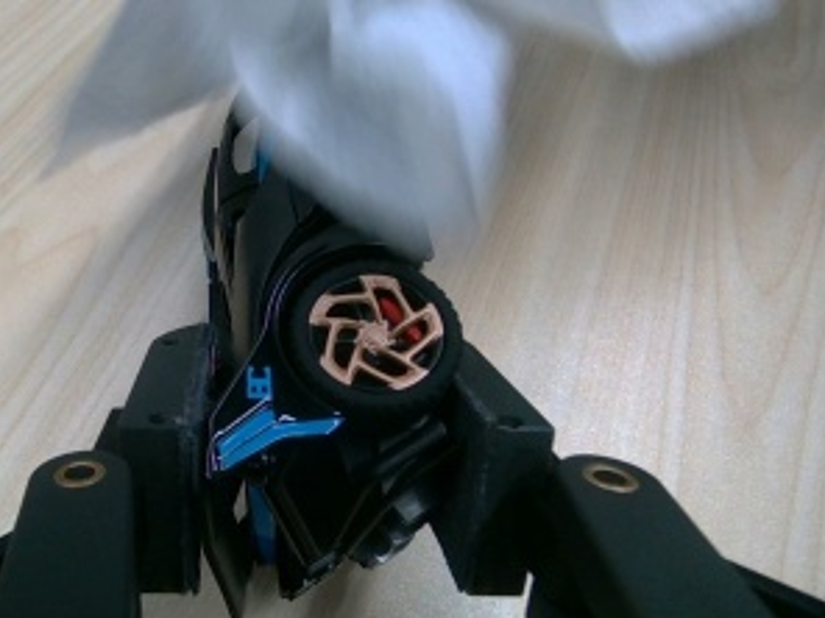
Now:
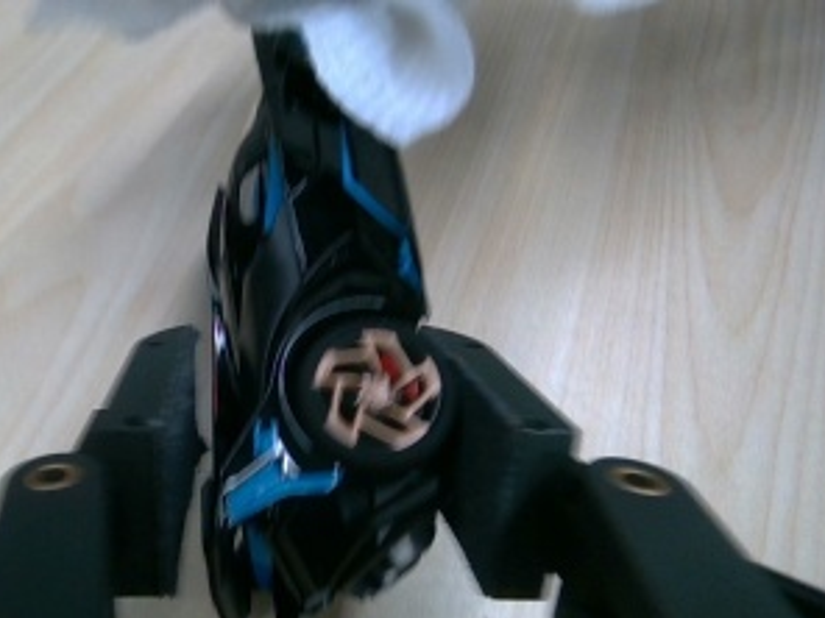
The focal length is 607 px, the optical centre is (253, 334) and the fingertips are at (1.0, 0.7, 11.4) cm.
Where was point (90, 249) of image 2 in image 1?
[105, 201]
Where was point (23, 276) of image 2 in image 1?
[38, 228]
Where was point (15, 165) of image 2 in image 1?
[33, 121]
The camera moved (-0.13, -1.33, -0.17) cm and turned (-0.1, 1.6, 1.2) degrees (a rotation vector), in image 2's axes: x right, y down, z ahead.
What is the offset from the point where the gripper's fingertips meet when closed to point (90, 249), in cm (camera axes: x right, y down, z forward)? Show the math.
In image 1: (105, 201)
Lens distortion: small
Without the rotation = (105, 201) rotated by (0.1, -1.6, -1.2) degrees = (84, 202)
Parallax in y = 202 − 249 = -47 px
Pixels from centre = 202 − 334 = -132 px
Depth = (focal length × move down − pixels from centre × move ahead) ÷ parallax = (607 × (-1.33) − (-132) × (-0.17)) ÷ (-47) = (-807.31 − 22.44) ÷ (-47) = -829.75 ÷ (-47) = 17.7 cm
Right of the camera = (x − centre x) × depth ÷ focal length = (90 − 253) × 17.7 ÷ 607 = -4.8 cm
Down from the camera = (y − centre y) × depth ÷ focal length = (249 − 334) × 17.7 ÷ 607 = -2.5 cm
Offset = (right, down, depth) − fingertips = (-4.8, -2.5, 17.7) − (1.0, 0.7, 11.4) = (-5.8, -3.2, 6.3) cm
Between the fingers? no
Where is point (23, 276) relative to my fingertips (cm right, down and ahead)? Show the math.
In image 1: (38, 228)
Lens distortion: small
Without the rotation = (38, 228) rotated by (0.1, -1.6, -1.2) degrees = (16, 231)
Parallax in y = 231 − 276 = -45 px
Pixels from centre = 231 − 334 = -103 px
Depth = (focal length × move down − pixels from centre × move ahead) ÷ parallax = (607 × (-1.33) − (-103) × (-0.17)) ÷ (-45) = (-807.31 − 17.51) ÷ (-45) = -824.82 ÷ (-45) = 18.3 cm
Right of the camera = (x − centre x) × depth ÷ focal length = (23 − 253) × 18.3 ÷ 607 = -6.9 cm
Down from the camera = (y − centre y) × depth ÷ focal length = (276 − 334) × 18.3 ÷ 607 = -1.7 cm
Offset = (right, down, depth) − fingertips = (-6.9, -1.7, 18.3) − (1.0, 0.7, 11.4) = (-7.9, -2.4, 6.9) cm
Between the fingers? no
